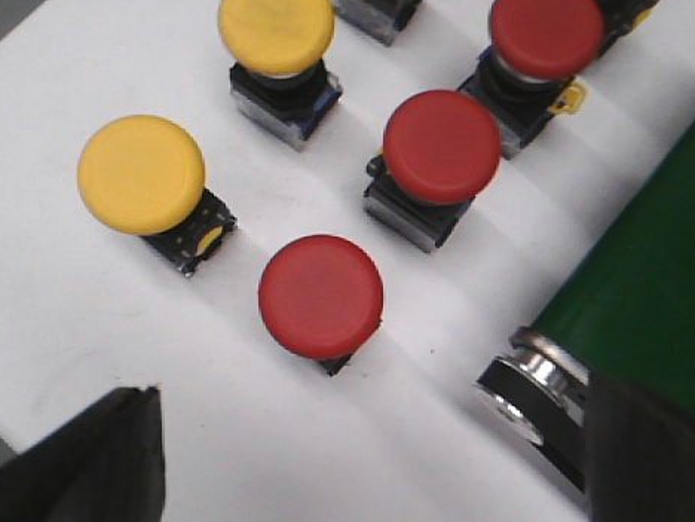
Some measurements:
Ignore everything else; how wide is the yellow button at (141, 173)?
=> about 0.037 metres
